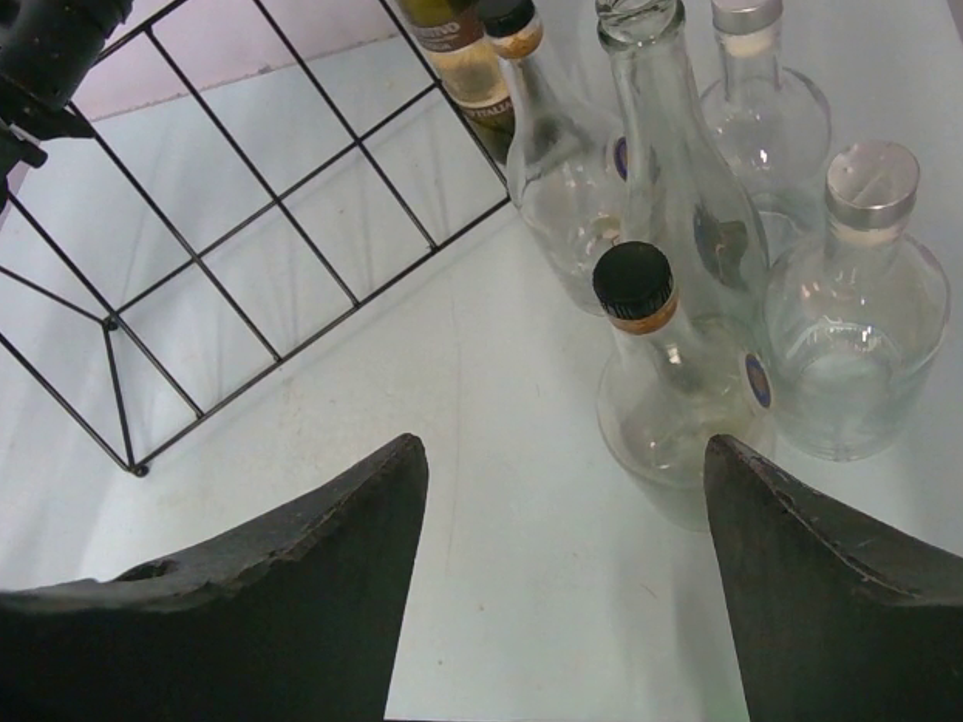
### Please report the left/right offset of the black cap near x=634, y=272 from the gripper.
Right by 25 mm

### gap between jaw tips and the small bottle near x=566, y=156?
281 mm

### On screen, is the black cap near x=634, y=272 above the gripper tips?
Yes

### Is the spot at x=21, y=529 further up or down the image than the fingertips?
Down

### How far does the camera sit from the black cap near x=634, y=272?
236 mm

